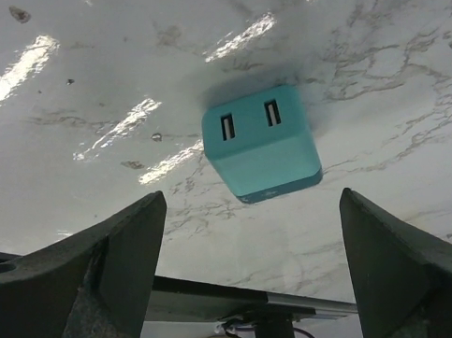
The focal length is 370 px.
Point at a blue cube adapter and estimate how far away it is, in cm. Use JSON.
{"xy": [258, 140], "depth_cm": 13.5}
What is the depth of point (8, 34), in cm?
10.7
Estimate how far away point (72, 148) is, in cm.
15.8
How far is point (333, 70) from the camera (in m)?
0.142
